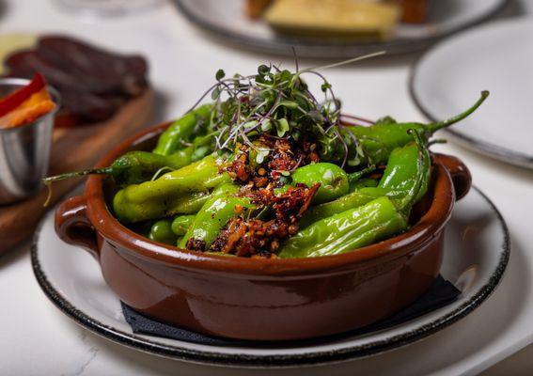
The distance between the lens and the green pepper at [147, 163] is 51.8 cm.
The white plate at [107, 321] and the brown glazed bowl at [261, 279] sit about 7.8 cm from each other.
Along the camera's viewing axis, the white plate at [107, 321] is 48.9 cm out.
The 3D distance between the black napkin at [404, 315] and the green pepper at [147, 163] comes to 13.8 cm.
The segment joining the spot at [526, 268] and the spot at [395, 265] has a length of 10.9 cm.
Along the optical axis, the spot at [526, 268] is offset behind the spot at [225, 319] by 8.0 cm.
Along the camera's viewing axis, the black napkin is 48.5 cm out.
